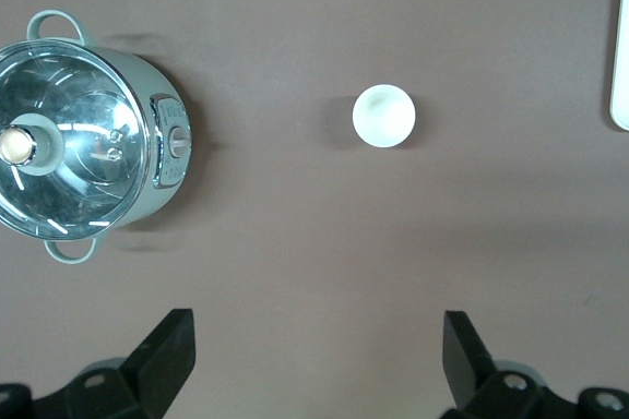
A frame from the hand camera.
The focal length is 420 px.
Compared to 200 millimetres, is the white cup @ (383, 109) wider? (Y/N) N.
